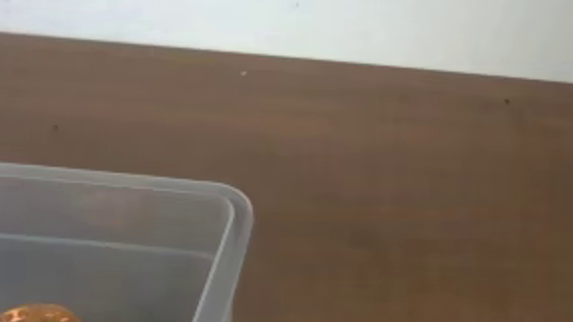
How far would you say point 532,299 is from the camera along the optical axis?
35.0cm

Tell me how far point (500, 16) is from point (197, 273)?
0.414m

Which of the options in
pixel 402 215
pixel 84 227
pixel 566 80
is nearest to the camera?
pixel 84 227

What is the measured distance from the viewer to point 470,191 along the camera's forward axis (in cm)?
44.1

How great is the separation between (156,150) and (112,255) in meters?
0.203

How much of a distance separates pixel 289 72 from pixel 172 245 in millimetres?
348

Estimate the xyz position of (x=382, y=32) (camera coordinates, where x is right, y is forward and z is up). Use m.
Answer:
(0.092, 0.601, 0.121)

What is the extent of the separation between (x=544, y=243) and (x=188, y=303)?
8.96 inches

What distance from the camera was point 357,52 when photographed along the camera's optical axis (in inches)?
24.25

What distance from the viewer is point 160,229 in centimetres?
27.8

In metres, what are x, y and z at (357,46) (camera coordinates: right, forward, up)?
(0.069, 0.612, 0.109)

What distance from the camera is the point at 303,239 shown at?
0.398 metres

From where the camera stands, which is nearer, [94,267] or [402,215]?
[94,267]

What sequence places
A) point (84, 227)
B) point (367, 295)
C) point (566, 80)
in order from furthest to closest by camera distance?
point (566, 80)
point (367, 295)
point (84, 227)

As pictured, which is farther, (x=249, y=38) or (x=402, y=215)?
(x=249, y=38)

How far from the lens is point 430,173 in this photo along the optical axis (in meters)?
0.461

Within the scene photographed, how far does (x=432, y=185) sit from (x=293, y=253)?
120 millimetres

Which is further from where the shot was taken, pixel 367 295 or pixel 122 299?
pixel 367 295

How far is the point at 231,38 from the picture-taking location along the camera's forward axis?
629 mm

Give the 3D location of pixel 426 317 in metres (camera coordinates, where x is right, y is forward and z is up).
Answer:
(0.076, 0.341, -0.085)

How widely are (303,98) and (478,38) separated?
0.586ft

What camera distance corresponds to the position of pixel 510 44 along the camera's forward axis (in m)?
0.585

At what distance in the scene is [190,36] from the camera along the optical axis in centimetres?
63.5
